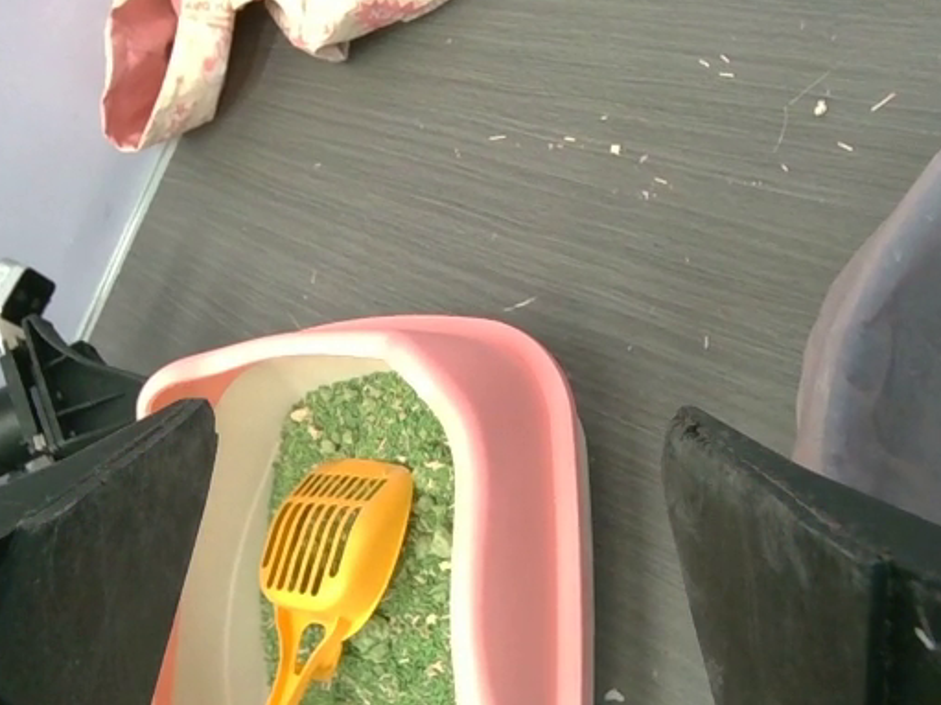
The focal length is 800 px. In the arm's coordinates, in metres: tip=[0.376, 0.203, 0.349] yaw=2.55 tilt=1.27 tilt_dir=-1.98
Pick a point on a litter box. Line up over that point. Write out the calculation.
Litter box: pixel (483, 374)
Going straight down, the gripper lands at: (757, 538)
Offset right in the picture ≈ -0.097 m
Offset up in the picture ≈ 0.073 m
Picture right, in the arm's axes = (cos(yaw), sin(yaw)) = (cos(2.55), sin(2.55)) = (-0.830, 0.558)
Picture up, in the arm's axes = (-sin(yaw), cos(yaw)) = (-0.558, -0.830)
Move = offset right * picture right + offset up * picture up = -0.097 * (-0.830, 0.558) + 0.073 * (-0.558, -0.830) = (0.040, -0.115) m
New position = tip + move = (0.376, 0.203) + (0.040, -0.115) = (0.416, 0.088) m
Length of the move = sqrt(0.040^2 + (-0.115)^2) = 0.122 m
Lined up to begin with (within 0.02 m)? 0.122 >= 0.02, so no
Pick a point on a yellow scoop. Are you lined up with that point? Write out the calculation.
Yellow scoop: pixel (336, 531)
Going straight down, the gripper lands at: (757, 538)
Offset right in the picture ≈ -0.230 m
Offset up in the picture ≈ 0.009 m
Picture right, in the arm's axes = (cos(yaw), sin(yaw)) = (cos(2.55), sin(2.55)) = (-0.830, 0.558)
Picture up, in the arm's axes = (-sin(yaw), cos(yaw)) = (-0.558, -0.830)
Move = offset right * picture right + offset up * picture up = -0.230 * (-0.830, 0.558) + 0.009 * (-0.558, -0.830) = (0.186, -0.136) m
New position = tip + move = (0.376, 0.203) + (0.186, -0.136) = (0.562, 0.067) m
Length of the move = sqrt(0.186^2 + (-0.136)^2) = 0.230 m
Lined up (within 0.02 m)? 0.230 >= 0.02, so no
